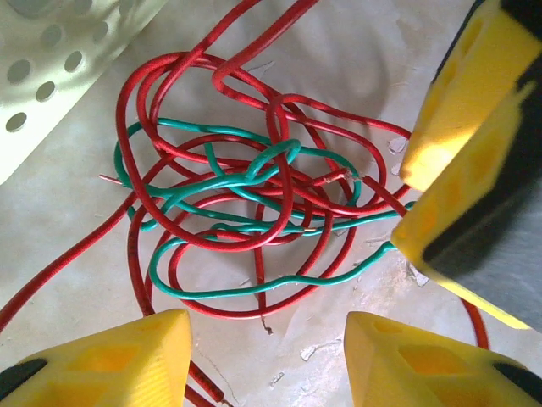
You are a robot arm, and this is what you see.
<question>what is distance of pixel x=496, y=287 to the camera
I need it in centimetres.</question>
<answer>6.6</answer>
<question>depth of pixel x=385, y=362
I need it in centimetres.</question>
<answer>6.5</answer>
<question>Please report the distance between the lens and pixel x=486, y=42. I need it in centimetres.</question>
<answer>8.3</answer>
<question>Tell me the distance from the viewpoint to pixel x=310, y=257. I need it in centimetres.</question>
<answer>13.8</answer>
<question>What's the distance to pixel x=235, y=235 from the camera position? I need it in centimetres.</question>
<answer>13.0</answer>
<question>What depth would a depth sensor at the camera report for pixel x=479, y=103? I need it in centimetres.</question>
<answer>9.4</answer>
